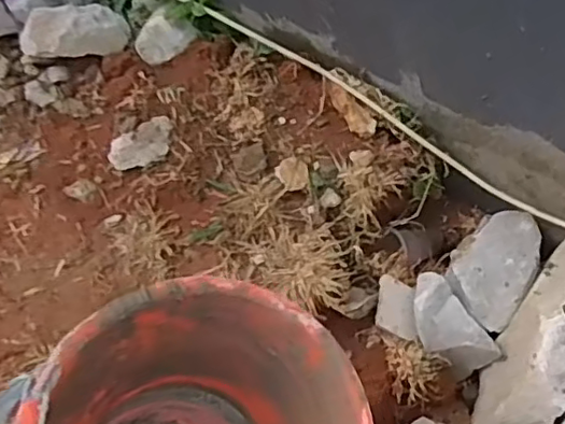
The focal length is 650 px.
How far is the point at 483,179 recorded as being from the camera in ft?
2.872

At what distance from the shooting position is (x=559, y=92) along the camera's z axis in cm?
65.5

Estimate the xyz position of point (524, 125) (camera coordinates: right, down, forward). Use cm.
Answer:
(28.5, -10.2, 73.2)

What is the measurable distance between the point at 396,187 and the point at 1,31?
68.8 centimetres

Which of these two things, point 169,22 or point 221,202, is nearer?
point 221,202

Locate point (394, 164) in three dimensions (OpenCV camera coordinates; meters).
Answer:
(0.160, -0.067, 0.901)

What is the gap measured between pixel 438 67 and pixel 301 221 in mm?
272

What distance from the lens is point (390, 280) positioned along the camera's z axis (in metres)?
0.885

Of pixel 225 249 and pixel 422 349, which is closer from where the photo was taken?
pixel 422 349

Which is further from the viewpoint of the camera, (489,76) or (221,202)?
(221,202)

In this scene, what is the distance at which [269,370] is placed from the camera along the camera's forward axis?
57.8cm

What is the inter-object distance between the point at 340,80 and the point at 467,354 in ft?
1.387

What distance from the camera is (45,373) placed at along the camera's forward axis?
453 mm

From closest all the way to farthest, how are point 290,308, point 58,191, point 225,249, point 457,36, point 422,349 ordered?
point 290,308 < point 457,36 < point 422,349 < point 225,249 < point 58,191

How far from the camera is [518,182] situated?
0.843 metres

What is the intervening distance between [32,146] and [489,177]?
0.663 metres

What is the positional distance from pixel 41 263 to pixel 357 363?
0.447m

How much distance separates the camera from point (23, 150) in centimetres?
103.9

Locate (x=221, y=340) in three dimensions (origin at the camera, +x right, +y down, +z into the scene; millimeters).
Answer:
(-49, 111, 573)

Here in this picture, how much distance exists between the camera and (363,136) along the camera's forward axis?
35.74 inches

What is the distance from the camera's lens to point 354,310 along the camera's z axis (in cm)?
85.3

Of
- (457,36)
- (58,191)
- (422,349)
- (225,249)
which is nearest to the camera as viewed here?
(457,36)

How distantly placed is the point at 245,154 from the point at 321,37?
19.2 centimetres
